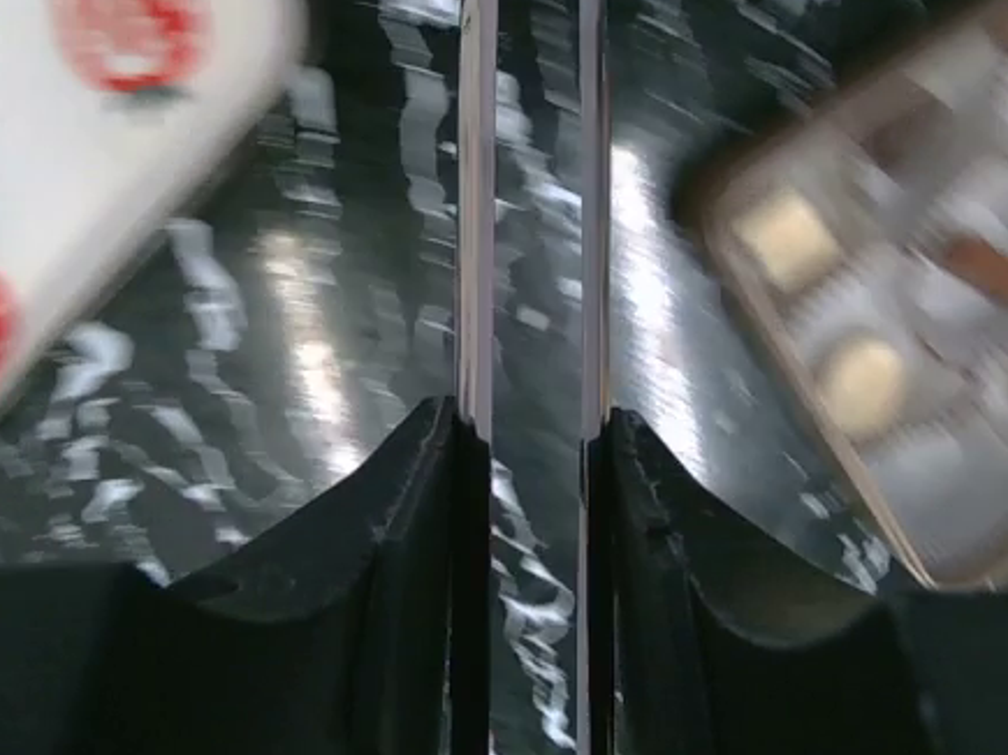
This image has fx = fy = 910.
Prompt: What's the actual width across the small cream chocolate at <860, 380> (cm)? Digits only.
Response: 3.6

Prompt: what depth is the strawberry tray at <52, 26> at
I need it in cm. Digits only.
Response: 31.7

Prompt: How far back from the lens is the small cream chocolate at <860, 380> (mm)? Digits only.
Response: 356

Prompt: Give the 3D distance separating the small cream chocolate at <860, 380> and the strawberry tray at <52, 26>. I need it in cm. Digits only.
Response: 32.8

